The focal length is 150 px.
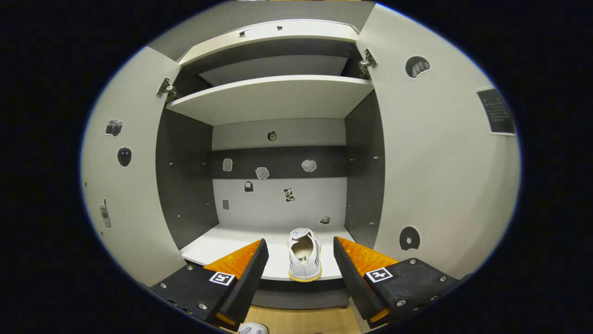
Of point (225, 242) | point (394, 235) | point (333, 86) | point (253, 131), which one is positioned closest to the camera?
point (394, 235)

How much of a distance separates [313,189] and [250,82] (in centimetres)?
42.3

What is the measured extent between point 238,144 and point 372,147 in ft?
1.41

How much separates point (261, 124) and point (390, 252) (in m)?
0.55

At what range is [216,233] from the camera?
1.425 ft

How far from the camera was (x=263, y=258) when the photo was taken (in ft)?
0.40

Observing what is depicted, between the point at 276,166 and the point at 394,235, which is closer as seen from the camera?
the point at 394,235

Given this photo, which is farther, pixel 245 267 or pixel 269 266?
pixel 269 266

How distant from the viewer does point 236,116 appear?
1.311ft

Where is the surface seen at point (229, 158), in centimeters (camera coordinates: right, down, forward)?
(-24.8, -4.8, 49.4)

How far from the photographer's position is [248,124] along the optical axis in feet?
1.60

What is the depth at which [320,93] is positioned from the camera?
0.27m

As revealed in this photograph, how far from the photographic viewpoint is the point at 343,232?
47.1 centimetres

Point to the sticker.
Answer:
(495, 111)

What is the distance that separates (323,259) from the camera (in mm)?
316

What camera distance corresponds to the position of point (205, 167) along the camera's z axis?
17.54 inches

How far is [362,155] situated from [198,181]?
0.50m

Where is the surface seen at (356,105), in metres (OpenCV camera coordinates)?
(0.157, -0.197, 0.335)
